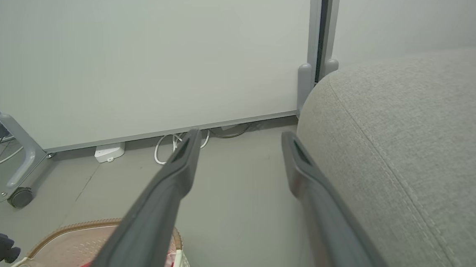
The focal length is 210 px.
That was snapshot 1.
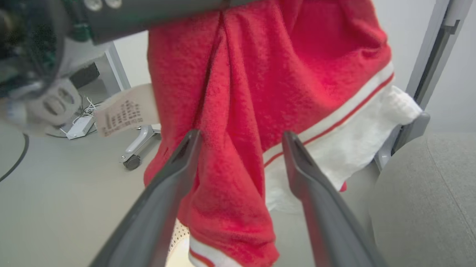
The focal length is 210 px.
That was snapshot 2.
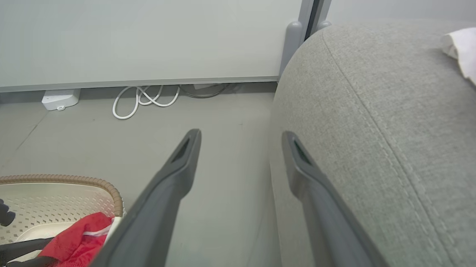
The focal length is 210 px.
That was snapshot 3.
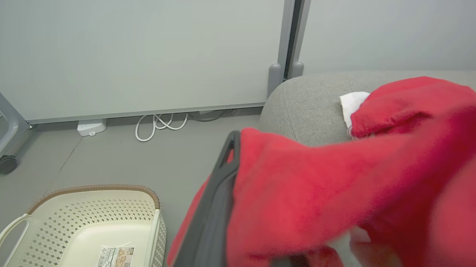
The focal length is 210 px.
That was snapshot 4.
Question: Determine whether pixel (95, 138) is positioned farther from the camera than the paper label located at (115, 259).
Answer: Yes

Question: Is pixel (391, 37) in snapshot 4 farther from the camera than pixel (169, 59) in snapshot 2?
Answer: Yes

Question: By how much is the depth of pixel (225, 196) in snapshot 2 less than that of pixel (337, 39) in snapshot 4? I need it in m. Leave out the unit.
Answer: 0.52

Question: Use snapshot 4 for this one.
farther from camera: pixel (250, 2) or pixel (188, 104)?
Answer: pixel (188, 104)

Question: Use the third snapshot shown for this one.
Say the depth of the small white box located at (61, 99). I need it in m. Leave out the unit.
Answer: 0.62

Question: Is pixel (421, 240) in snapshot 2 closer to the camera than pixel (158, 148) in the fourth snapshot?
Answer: Yes

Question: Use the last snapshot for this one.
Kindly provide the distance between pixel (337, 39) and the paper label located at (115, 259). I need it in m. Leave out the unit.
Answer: 0.87

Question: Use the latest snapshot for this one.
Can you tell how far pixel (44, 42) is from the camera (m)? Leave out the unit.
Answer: 0.55

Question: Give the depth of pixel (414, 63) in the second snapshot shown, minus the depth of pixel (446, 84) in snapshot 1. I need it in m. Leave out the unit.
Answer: 0.30

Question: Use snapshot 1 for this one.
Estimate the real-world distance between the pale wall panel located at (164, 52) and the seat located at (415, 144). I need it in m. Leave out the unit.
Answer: 0.55

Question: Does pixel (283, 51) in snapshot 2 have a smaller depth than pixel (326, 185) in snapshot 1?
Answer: No

